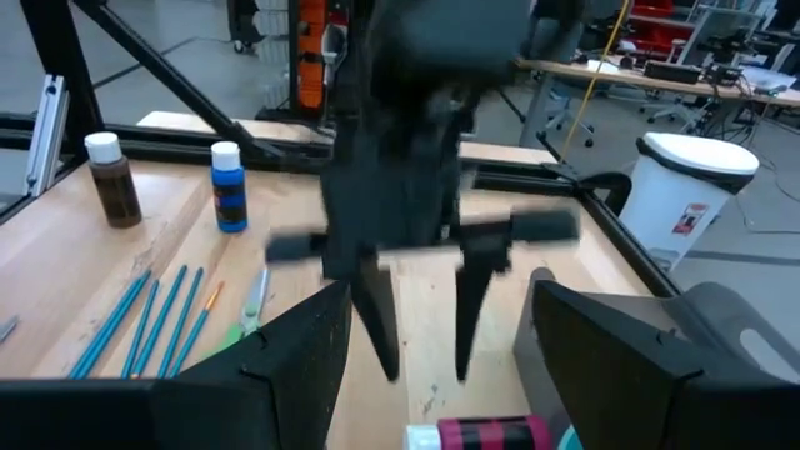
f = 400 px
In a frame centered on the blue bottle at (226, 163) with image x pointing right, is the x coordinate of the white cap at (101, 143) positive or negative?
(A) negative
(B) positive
(A)
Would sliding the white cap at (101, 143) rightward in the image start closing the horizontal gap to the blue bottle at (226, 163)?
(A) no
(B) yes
(B)
